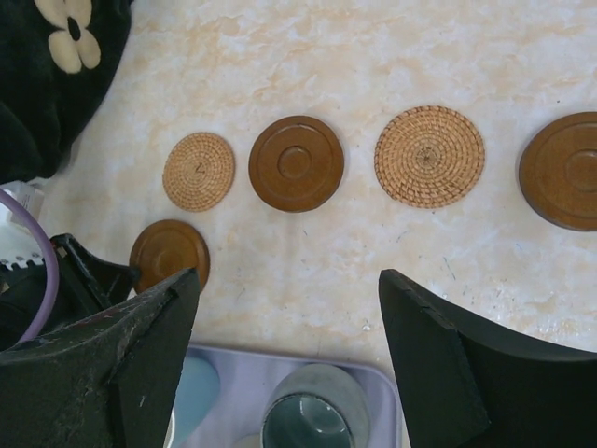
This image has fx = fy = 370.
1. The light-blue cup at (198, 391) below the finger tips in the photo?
yes
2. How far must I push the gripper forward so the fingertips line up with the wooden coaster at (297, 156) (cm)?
24.3 centimetres
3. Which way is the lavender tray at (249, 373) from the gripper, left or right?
left
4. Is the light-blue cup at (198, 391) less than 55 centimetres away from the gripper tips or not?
yes
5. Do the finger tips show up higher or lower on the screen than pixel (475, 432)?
higher
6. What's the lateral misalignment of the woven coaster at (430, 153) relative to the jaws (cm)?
right by 13.9 centimetres
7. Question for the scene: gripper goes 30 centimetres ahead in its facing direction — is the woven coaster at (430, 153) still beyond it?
no
